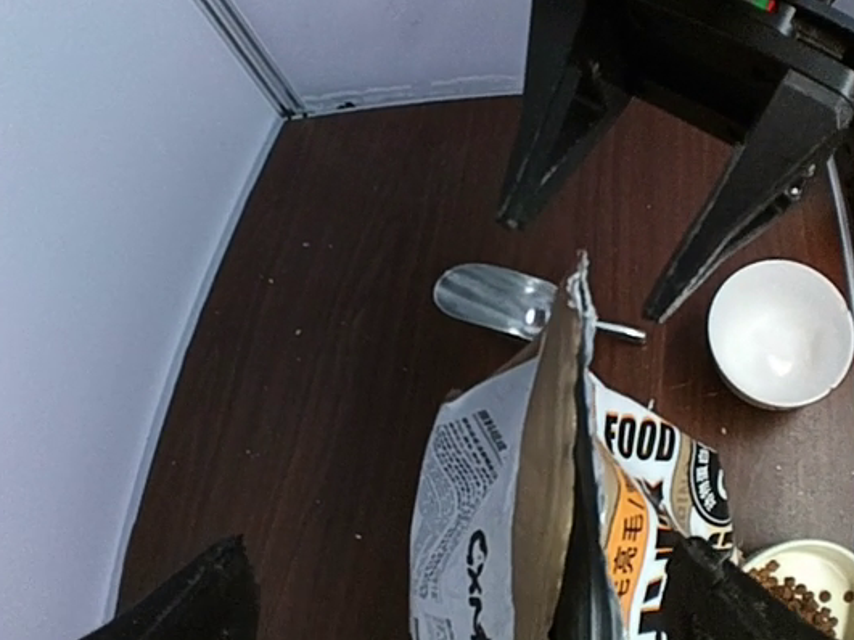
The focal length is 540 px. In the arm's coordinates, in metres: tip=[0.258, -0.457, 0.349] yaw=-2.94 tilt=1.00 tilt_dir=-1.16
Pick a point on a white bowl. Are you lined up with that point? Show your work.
White bowl: pixel (782, 332)
Spot straight below the gripper: (517, 576)
Gap right in the picture ≈ 0.179 m
Gap up in the picture ≈ 0.172 m
Picture right, in the arm's axes = (cos(yaw), sin(yaw)) = (cos(-2.94), sin(-2.94)) = (-0.980, -0.200)
Picture up, in the arm's axes = (-sin(yaw), cos(yaw)) = (0.200, -0.980)
Move = gap right × picture right + gap up × picture up = 0.179 × (-0.980, -0.200) + 0.172 × (0.200, -0.980) = (-0.141, -0.204) m
Goal = tip + move = (0.258, -0.457) + (-0.141, -0.204) = (0.117, -0.661) m
Distance to move = √((-0.141)² + (-0.204)²) = 0.248 m
Lined up (within 0.02 m)? 0.248 ≥ 0.02, so no
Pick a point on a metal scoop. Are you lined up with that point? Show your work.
Metal scoop: pixel (499, 299)
Spot straight below the gripper: (517, 576)
Gap right in the picture ≈ -0.052 m
Gap up in the picture ≈ 0.219 m
Picture right, in the arm's axes = (cos(yaw), sin(yaw)) = (cos(-2.94), sin(-2.94)) = (-0.980, -0.200)
Picture up, in the arm's axes = (-sin(yaw), cos(yaw)) = (0.200, -0.980)
Move = gap right × picture right + gap up × picture up = -0.052 × (-0.980, -0.200) + 0.219 × (0.200, -0.980) = (0.095, -0.204) m
Goal = tip + move = (0.258, -0.457) + (0.095, -0.204) = (0.353, -0.661) m
Distance to move = √(0.095² + (-0.204)²) = 0.225 m
Lined up (within 0.02 m)? 0.225 ≥ 0.02, so no
